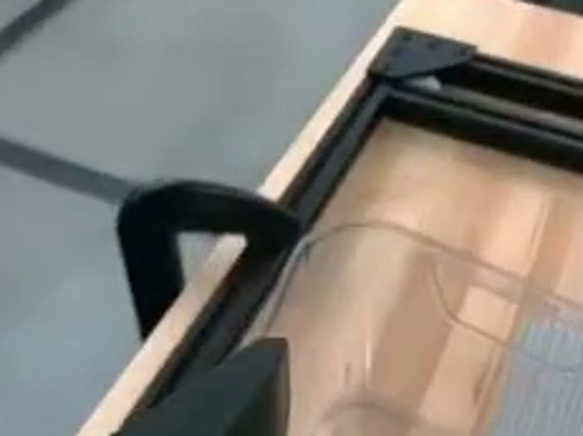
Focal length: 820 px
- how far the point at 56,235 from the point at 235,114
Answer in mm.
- 517 mm
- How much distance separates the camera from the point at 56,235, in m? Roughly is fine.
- 1.68 m
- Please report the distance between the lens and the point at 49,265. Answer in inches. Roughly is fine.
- 64 in
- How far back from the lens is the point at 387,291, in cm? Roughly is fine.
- 45 cm
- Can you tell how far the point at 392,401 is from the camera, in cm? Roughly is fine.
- 39 cm
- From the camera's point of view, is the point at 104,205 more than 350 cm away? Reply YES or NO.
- NO
